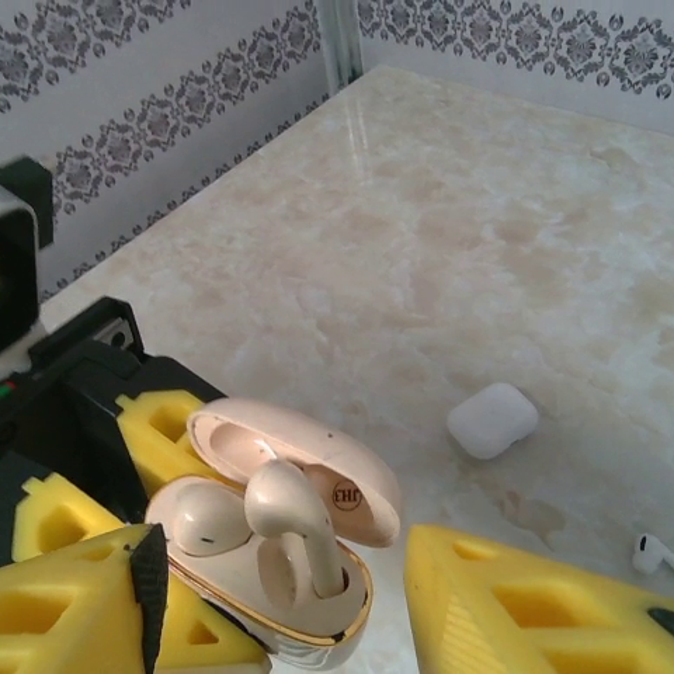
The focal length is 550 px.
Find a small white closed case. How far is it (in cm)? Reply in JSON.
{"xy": [492, 419], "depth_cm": 39.1}
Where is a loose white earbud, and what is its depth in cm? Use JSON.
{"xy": [663, 558], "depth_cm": 32.4}
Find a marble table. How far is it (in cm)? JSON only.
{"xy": [506, 211], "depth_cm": 54.3}
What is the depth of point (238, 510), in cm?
11.9
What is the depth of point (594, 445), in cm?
38.1
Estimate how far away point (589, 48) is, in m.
0.563
